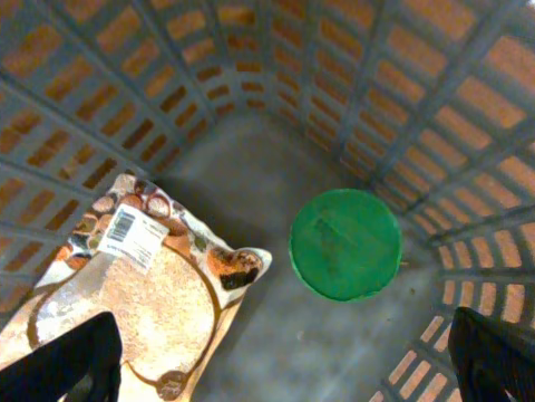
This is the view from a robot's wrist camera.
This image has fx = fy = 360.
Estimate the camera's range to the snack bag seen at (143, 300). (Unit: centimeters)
27.4

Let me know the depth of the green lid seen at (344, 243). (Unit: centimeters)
20.9

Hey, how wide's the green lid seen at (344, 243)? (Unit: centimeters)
6.5

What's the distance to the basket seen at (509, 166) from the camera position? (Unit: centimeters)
15.3

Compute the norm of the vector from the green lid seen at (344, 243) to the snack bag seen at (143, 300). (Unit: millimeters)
165

